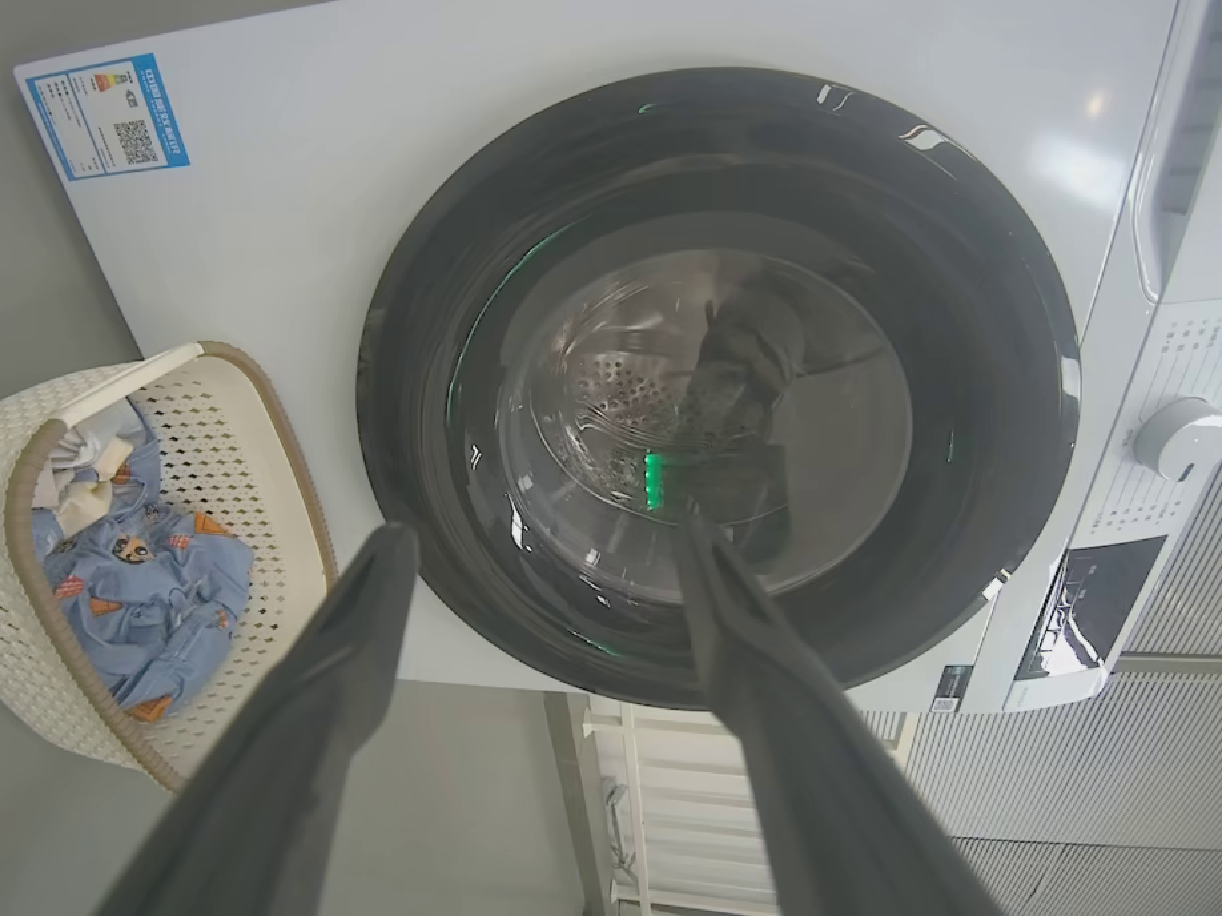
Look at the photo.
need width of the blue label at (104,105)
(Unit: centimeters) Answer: The blue label at (104,105): about 6.8 centimeters.
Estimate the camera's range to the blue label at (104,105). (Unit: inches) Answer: Around 16.6 inches.
